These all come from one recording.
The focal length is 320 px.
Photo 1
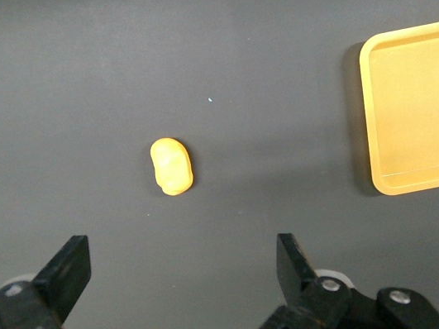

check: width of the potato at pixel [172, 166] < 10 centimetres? Yes
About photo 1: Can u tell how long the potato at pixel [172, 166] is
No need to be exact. 9 centimetres
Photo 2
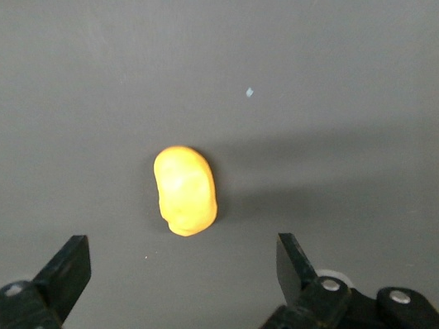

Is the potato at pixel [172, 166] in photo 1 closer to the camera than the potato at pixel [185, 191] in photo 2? No
